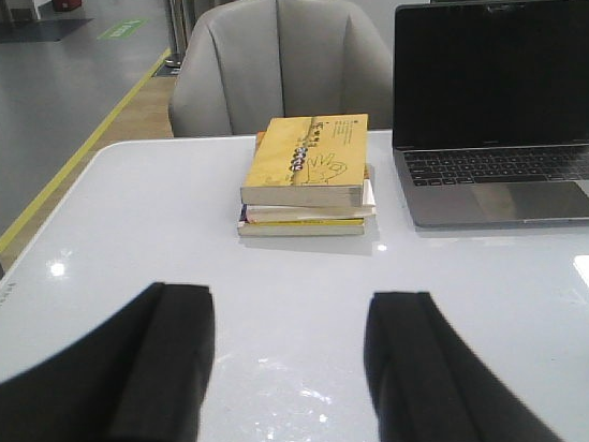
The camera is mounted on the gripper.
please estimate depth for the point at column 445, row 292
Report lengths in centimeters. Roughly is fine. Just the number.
54
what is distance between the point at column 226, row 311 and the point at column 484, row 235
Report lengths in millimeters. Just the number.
312
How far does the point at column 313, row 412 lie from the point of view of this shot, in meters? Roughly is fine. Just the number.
0.43
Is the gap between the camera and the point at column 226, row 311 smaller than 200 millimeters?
no
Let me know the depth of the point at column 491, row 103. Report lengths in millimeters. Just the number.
772
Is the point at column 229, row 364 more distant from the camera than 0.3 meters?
yes
